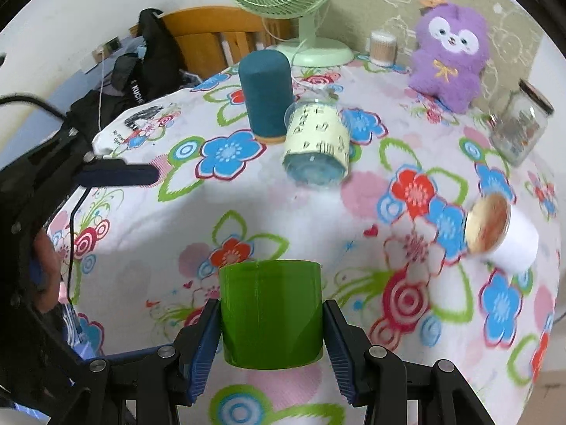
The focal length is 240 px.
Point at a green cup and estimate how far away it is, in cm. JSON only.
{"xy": [272, 305], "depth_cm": 9.6}
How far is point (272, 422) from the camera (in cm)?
15.6
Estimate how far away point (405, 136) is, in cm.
26.2
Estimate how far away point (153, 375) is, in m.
0.06
